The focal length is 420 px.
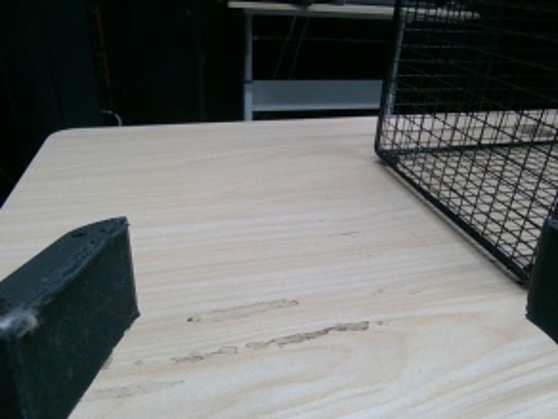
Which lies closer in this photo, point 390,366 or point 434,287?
point 390,366

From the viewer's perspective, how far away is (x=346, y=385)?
17.5cm

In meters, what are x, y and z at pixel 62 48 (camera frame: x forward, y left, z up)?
(1.201, 0.625, 0.464)

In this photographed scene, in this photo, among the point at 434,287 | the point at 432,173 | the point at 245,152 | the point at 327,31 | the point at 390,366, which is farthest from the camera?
the point at 327,31

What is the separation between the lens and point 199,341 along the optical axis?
0.643 ft

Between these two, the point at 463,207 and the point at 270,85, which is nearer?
the point at 463,207

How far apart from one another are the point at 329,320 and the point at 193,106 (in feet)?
6.135

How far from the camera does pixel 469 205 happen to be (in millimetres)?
323

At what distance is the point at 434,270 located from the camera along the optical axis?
250 millimetres

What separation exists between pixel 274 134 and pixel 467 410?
1.172ft

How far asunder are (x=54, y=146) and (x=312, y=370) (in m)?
0.354

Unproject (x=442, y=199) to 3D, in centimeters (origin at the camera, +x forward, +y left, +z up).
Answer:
(32.6, -13.1, 0.8)

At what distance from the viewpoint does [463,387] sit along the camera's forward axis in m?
0.174

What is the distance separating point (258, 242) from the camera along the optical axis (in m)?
0.274

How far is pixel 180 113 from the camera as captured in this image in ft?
6.411

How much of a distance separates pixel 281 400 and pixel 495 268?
163mm

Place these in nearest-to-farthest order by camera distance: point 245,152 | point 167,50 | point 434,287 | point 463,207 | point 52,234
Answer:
point 434,287
point 52,234
point 463,207
point 245,152
point 167,50

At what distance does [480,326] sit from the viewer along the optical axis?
20.7 cm

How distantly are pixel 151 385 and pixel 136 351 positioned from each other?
2.2cm

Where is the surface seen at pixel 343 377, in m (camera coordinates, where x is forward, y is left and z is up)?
(0.178, -0.028, -0.073)

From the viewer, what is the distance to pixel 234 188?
1.137 feet

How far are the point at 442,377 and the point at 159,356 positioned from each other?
12.5 centimetres
